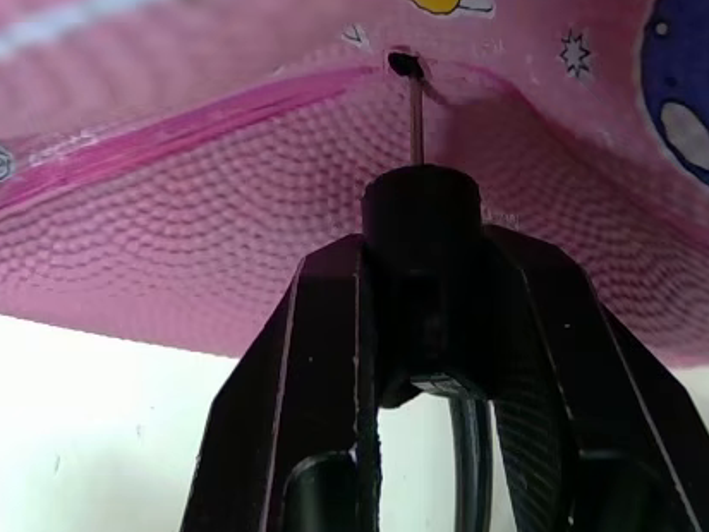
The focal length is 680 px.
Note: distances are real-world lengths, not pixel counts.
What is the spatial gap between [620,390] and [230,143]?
6.8cm

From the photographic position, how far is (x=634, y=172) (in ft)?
0.26

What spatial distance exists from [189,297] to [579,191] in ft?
0.21

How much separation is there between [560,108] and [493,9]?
0.050 feet

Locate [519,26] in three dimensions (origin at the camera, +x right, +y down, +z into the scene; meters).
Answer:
(0.020, -0.029, 0.080)

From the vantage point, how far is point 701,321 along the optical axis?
0.09 meters

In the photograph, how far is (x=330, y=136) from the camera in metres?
0.10

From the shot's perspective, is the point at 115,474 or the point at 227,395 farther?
the point at 115,474

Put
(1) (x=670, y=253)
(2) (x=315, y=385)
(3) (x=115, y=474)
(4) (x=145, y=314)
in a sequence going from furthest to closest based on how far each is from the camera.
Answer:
(3) (x=115, y=474)
(4) (x=145, y=314)
(1) (x=670, y=253)
(2) (x=315, y=385)

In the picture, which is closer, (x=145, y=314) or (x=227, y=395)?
(x=227, y=395)

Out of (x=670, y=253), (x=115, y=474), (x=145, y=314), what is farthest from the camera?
(x=115, y=474)

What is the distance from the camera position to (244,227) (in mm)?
110

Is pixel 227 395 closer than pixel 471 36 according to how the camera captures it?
Yes

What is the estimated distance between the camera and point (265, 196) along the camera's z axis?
108 millimetres

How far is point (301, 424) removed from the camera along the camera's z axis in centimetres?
6.2

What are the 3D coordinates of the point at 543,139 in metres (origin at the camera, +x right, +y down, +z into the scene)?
(0.027, -0.018, 0.096)

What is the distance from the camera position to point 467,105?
100 mm

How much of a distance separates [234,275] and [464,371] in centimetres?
4.6

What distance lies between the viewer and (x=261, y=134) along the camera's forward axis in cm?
10.5

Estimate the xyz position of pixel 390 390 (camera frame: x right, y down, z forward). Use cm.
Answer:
(0.5, 1.6, 8.8)

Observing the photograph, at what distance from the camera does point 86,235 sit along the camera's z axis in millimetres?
108

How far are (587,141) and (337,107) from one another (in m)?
0.04
